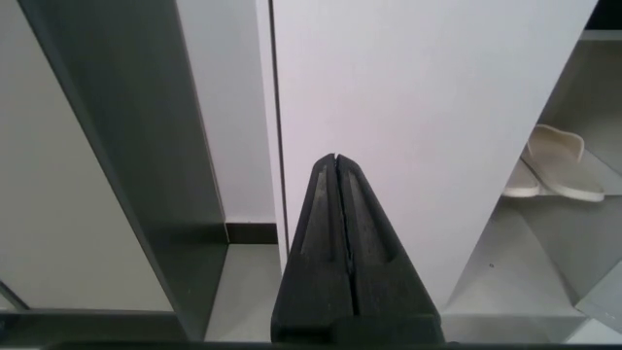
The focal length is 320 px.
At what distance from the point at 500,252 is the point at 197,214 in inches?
24.19

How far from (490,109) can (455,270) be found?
0.268m

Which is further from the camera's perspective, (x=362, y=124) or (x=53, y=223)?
(x=53, y=223)

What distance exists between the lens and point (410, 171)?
364mm

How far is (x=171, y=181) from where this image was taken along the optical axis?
522mm

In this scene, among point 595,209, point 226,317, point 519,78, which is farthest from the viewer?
point 226,317

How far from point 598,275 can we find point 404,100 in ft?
1.628

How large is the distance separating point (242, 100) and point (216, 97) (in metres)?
0.050

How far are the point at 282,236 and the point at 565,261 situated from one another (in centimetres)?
54.9

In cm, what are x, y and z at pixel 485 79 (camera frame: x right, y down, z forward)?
(16.2, -8.9, 29.7)

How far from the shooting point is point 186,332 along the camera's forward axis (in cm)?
61.3

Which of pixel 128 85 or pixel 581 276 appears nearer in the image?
pixel 128 85

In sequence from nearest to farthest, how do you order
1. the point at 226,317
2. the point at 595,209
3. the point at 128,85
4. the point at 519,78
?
the point at 519,78 < the point at 128,85 < the point at 595,209 < the point at 226,317

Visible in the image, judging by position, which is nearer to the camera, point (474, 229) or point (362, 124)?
point (362, 124)

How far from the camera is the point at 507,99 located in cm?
30.9

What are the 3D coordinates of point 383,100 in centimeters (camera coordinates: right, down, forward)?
(7.1, -7.3, 31.0)

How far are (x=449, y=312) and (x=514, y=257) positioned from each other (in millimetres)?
201

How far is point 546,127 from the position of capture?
1.741 feet

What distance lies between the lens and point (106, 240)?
44.7 centimetres

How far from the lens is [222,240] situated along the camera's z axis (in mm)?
804

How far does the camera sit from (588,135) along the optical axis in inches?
22.14

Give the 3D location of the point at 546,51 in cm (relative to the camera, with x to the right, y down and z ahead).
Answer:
(20.6, -10.9, 28.1)

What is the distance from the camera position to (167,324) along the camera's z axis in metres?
0.612
